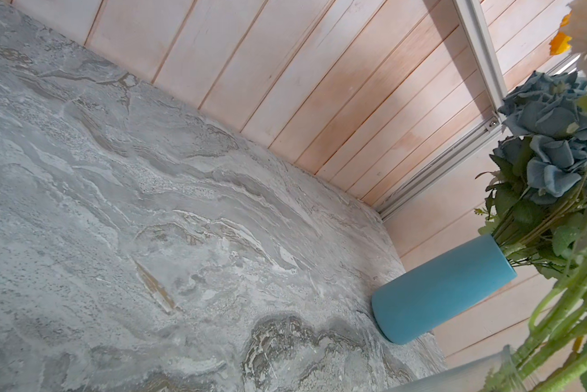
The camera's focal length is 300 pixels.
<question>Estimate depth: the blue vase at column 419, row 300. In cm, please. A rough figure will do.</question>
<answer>47 cm</answer>
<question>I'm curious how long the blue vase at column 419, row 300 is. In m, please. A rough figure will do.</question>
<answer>0.21 m</answer>
